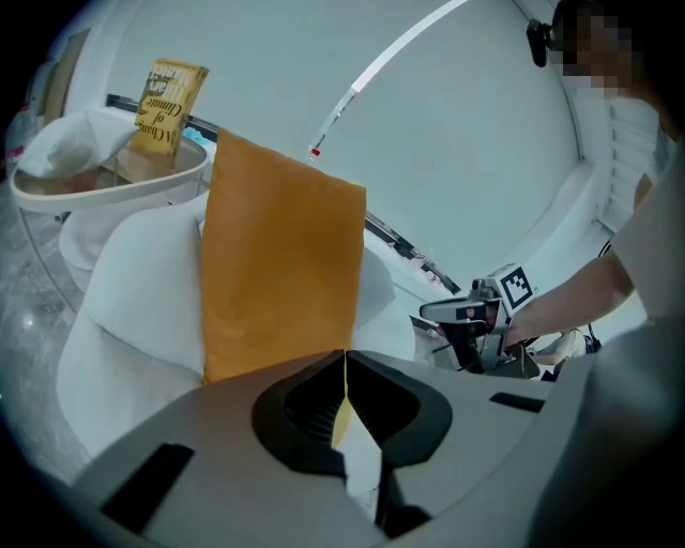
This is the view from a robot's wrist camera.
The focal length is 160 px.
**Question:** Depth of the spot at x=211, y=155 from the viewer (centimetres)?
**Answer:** 48.6

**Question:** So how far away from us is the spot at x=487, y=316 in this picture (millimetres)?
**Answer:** 202

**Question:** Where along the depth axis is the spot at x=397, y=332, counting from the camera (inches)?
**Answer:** 20.5

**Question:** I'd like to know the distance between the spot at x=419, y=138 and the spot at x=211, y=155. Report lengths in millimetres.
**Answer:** 968

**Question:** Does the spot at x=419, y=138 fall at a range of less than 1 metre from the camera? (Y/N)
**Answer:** Y.

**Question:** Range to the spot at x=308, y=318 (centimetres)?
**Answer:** 32.0

